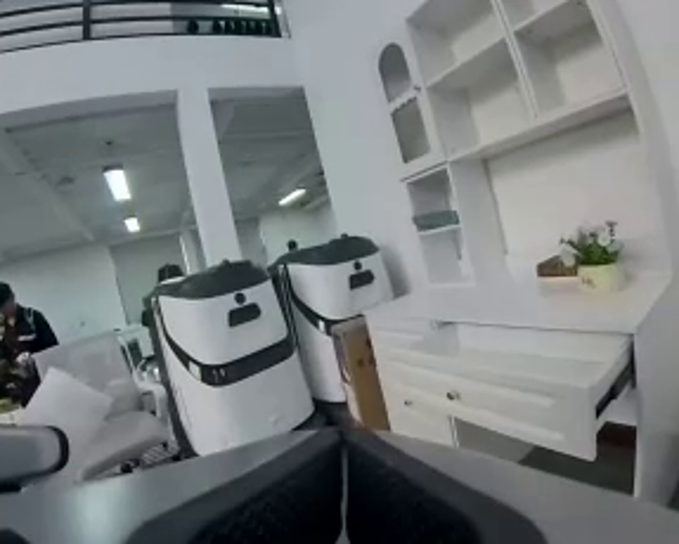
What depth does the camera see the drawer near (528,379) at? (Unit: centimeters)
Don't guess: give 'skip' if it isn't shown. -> 57.5
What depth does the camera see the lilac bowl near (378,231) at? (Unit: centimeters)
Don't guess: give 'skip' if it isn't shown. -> skip
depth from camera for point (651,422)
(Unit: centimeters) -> 62.2
